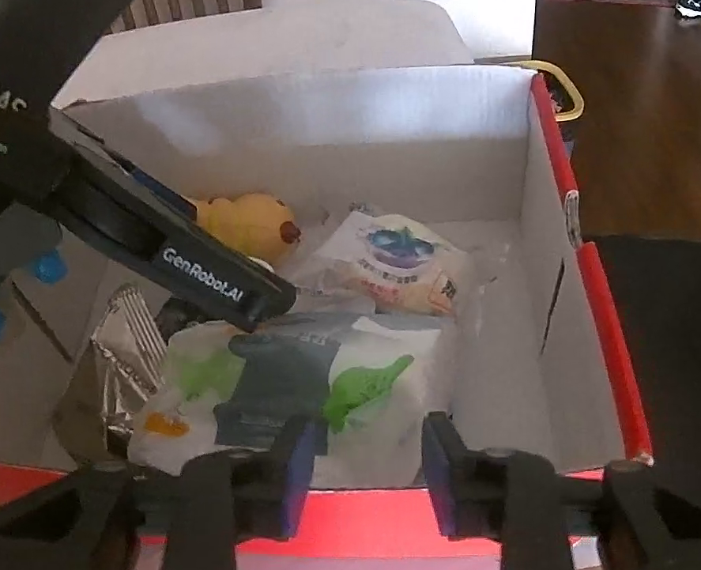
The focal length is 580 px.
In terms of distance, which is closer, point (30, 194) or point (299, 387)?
point (30, 194)

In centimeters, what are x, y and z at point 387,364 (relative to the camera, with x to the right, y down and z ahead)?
(1.3, 2.8, 20.2)

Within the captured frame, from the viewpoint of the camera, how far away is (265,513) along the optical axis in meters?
0.093

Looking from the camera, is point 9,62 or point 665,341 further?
point 665,341

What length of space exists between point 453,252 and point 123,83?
410 mm

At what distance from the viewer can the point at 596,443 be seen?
188 millimetres

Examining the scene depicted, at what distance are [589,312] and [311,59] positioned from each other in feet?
1.312

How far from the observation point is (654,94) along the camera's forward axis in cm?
171.0

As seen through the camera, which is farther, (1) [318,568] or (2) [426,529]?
(1) [318,568]

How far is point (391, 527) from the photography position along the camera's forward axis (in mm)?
187

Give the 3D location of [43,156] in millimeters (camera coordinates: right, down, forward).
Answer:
(-88, -37, 148)

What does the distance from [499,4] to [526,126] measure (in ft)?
3.613

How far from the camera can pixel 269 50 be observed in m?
0.532

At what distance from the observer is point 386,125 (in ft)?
1.006

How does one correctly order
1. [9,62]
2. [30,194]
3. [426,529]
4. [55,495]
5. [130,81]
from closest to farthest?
[55,495], [9,62], [30,194], [426,529], [130,81]

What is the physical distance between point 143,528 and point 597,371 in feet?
0.507

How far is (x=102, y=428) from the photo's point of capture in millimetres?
243

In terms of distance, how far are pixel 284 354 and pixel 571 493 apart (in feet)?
0.461

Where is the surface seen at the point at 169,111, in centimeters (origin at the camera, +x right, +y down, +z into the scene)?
(-10.0, -9.5, 30.5)

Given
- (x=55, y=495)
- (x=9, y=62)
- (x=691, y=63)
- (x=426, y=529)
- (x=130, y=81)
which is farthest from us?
(x=691, y=63)

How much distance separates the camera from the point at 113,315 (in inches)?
10.46

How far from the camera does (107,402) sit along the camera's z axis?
0.791 feet
